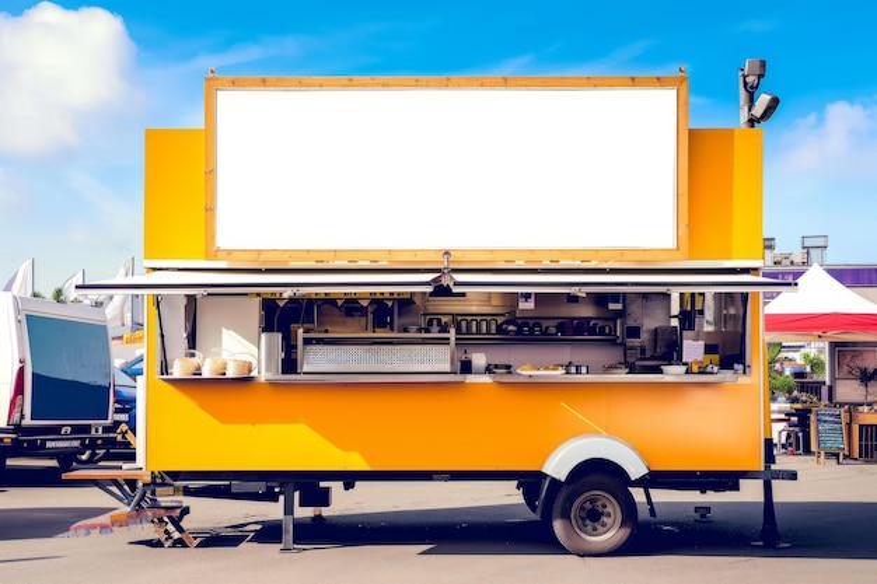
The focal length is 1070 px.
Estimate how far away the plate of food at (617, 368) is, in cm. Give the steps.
Edge pixels: (602, 369), (629, 369)
True size ≈ 27.8 cm
Apparent size = 629 − 602 = 27 px
Depth = focal length × true size / apparent size = 1070 × 27.8 / 27 = 1101.7 cm
